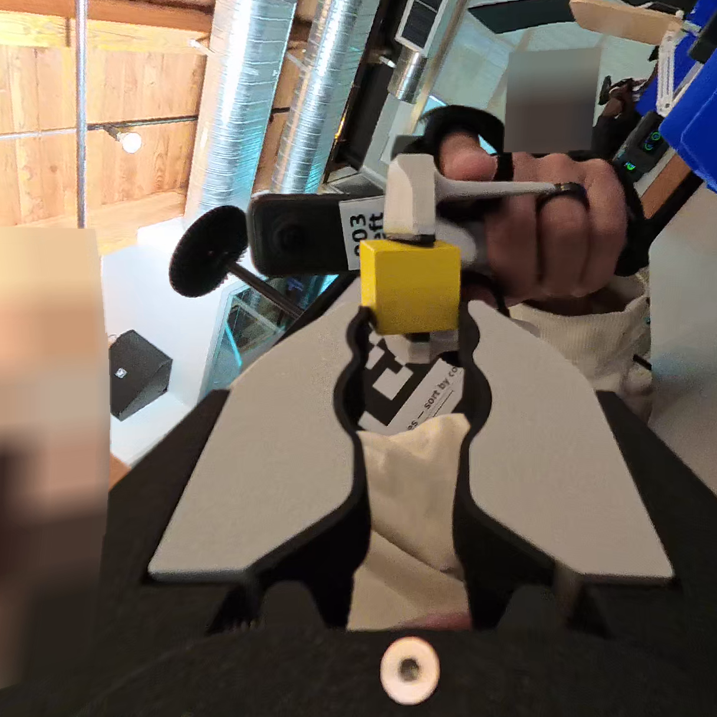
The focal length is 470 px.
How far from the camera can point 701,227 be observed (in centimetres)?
45.4

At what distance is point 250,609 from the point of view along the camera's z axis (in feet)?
0.221

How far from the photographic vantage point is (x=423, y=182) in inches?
5.53

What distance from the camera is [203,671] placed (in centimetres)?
5.3

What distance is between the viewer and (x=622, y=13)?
896 mm

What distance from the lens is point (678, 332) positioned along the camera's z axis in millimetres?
352

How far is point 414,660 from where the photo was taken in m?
0.052

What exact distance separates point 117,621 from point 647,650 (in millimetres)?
62

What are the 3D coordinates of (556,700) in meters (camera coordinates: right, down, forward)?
(0.020, 0.034, 0.046)

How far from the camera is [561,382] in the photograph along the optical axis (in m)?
0.091

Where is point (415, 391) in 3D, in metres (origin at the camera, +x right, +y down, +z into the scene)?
(0.098, 0.049, 0.744)

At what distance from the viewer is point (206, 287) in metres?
1.945

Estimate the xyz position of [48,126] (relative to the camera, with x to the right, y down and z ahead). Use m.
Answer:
(-1.680, -1.301, 2.833)
